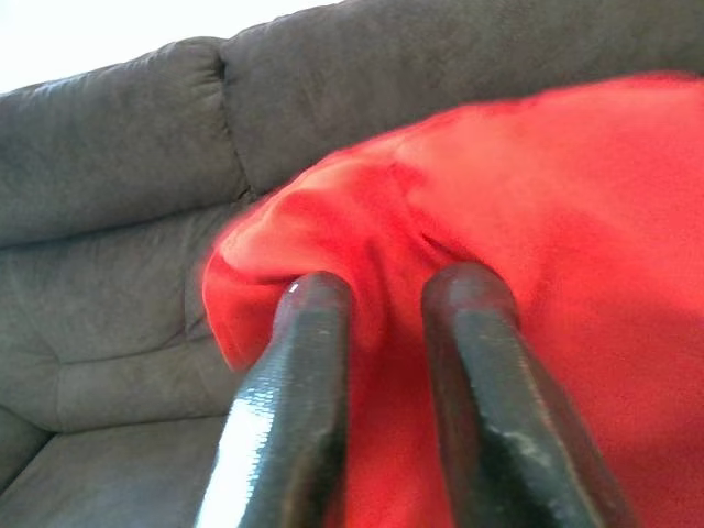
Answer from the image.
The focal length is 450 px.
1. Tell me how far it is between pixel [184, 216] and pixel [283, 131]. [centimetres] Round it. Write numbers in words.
twenty centimetres
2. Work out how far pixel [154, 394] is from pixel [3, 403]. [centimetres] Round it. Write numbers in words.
twenty-eight centimetres
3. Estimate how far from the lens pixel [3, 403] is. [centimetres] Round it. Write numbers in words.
seventy-three centimetres
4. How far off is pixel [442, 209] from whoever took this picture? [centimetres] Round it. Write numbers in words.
ten centimetres
